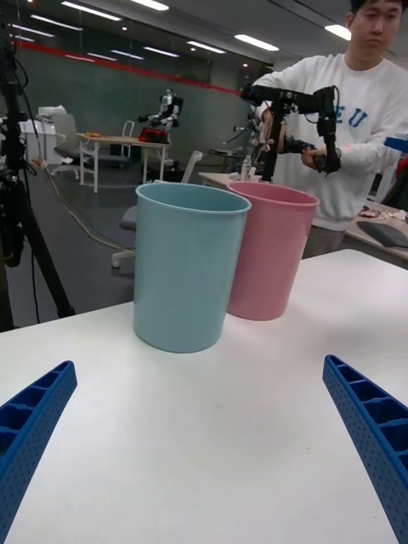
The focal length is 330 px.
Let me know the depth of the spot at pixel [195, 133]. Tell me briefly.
Roughly 5.429 metres from the viewpoint.

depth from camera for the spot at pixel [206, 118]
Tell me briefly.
Roughly 5.443 metres.

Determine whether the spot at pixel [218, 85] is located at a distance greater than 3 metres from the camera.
Yep.

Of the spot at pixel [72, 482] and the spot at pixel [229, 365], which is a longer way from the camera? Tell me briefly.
The spot at pixel [229, 365], I'd say.

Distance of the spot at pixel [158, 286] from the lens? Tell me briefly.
0.411 metres, roughly.

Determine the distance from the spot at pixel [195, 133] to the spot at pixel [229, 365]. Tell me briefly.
Roughly 5.532 metres.

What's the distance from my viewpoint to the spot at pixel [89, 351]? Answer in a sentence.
I'd say 0.428 metres.

